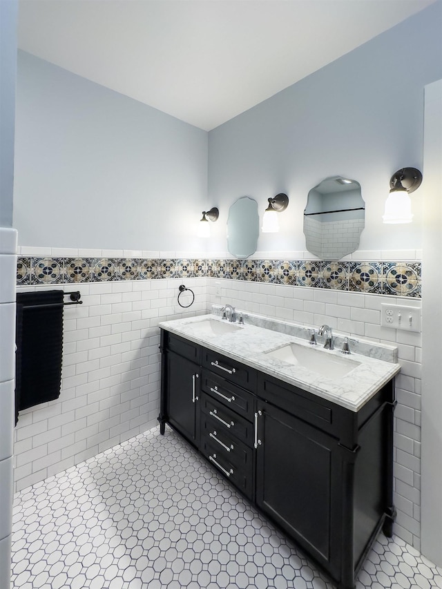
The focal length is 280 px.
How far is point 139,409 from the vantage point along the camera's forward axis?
2.27m

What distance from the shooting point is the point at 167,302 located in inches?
93.4

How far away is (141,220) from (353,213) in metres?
1.49

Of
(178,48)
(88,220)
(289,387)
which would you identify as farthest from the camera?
(88,220)

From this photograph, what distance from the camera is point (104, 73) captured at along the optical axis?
1.82 m

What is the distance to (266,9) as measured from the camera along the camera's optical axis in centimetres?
135

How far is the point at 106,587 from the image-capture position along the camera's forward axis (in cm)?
121

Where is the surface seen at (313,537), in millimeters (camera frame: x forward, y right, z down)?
(1223, 405, 1059)

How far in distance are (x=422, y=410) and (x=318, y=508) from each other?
0.68m

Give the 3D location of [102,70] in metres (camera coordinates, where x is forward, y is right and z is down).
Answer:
(1.79, -0.76, -1.43)

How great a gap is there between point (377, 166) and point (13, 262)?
169 cm

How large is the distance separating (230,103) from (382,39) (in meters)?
1.03

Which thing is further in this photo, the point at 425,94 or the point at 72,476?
the point at 72,476

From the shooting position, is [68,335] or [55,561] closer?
[55,561]

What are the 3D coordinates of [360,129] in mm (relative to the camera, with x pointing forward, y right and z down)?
(1562, 775, -919)

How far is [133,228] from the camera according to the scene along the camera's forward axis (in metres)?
2.14

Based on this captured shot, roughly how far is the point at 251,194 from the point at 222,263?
622 mm

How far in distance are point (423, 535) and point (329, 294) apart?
126 cm

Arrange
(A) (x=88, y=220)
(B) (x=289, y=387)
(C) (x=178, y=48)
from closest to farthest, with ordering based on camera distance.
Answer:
(B) (x=289, y=387) < (C) (x=178, y=48) < (A) (x=88, y=220)

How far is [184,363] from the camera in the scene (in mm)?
1975

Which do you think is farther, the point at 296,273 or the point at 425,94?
the point at 296,273

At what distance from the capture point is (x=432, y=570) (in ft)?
4.28

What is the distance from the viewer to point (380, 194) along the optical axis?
1.50 m
